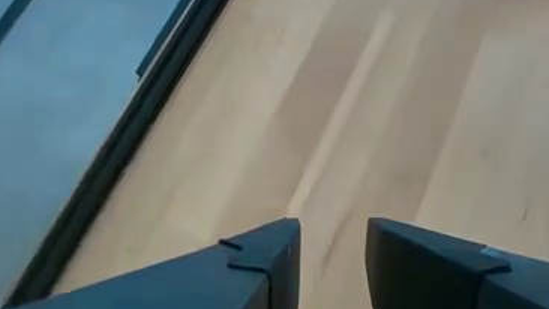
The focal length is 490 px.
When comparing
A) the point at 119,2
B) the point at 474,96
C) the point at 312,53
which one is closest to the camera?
the point at 474,96

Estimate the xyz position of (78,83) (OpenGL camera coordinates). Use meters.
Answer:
(-0.601, 0.219, -1.513)

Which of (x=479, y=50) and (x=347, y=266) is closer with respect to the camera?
(x=347, y=266)

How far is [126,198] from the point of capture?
415mm

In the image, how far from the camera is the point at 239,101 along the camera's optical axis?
440mm

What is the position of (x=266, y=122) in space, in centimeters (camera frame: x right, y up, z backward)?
(-0.7, 2.8, -42.6)

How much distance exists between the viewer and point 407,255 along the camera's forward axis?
0.279ft

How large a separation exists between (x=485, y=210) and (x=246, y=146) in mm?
198

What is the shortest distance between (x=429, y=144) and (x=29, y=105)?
142.8 cm

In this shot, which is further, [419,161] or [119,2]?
[119,2]

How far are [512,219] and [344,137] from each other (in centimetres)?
14.4

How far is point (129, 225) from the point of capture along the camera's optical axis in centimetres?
40.4

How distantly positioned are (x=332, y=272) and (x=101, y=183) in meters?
0.21

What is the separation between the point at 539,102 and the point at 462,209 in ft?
0.38

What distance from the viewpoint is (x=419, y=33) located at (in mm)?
439

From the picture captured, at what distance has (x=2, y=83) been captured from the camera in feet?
5.14

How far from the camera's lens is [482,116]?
0.39 metres

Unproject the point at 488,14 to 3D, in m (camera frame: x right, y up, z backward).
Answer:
(0.195, 0.128, -0.436)

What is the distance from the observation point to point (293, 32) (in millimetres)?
463

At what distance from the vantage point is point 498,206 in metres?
0.36

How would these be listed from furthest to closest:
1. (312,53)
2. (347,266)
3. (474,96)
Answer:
(312,53), (474,96), (347,266)

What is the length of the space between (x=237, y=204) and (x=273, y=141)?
63mm

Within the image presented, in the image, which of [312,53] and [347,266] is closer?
[347,266]
